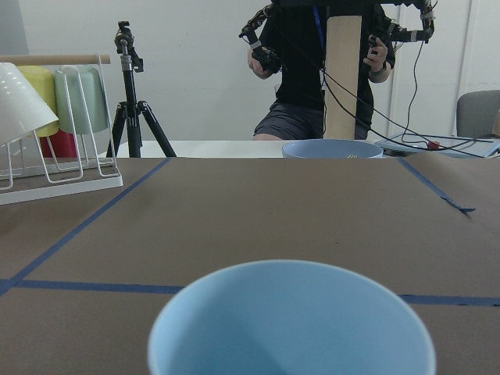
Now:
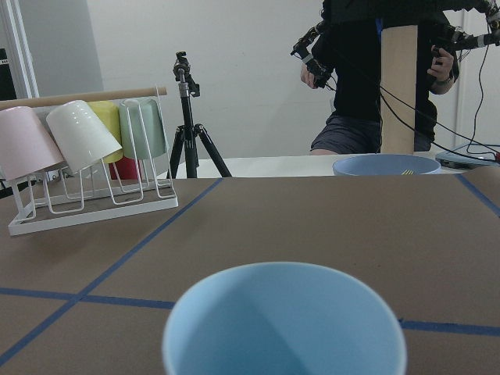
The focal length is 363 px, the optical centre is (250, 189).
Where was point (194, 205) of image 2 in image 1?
[141, 184]
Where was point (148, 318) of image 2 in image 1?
[97, 302]
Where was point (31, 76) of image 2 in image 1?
out of view
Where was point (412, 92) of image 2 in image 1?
[354, 81]
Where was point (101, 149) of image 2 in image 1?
[33, 120]
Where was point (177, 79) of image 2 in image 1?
[119, 51]
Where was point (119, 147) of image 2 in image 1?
[56, 118]
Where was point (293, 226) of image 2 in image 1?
[248, 205]
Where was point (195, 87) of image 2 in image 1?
[139, 61]
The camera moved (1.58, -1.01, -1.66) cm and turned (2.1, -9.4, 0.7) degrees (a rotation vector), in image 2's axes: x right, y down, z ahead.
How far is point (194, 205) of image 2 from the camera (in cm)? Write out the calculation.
Same point in image 1: (141, 184)
Lens distortion: small
Without the rotation = (141, 184) rotated by (-2.1, 9.4, -0.7) degrees = (203, 198)
Parallax in x = 203 − 194 = 9 px, too small to triangulate
Depth by eye ≈ 54.4 cm
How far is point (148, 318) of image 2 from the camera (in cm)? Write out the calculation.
Same point in image 1: (97, 302)
Lens distortion: small
Without the rotation = (97, 302) rotated by (-2.1, 9.4, -0.7) degrees = (163, 312)
Parallax in x = 163 − 148 = 15 px
Pixels from centre = 163 − 250 = -87 px
Depth = (focal length × move right − pixels from centre × move ahead) ÷ parallax = (363 × 1.58 − (-87) × (-1.66)) ÷ 15 = (573.54 − 144.42) ÷ 15 = 429.12 ÷ 15 = 28.6 cm
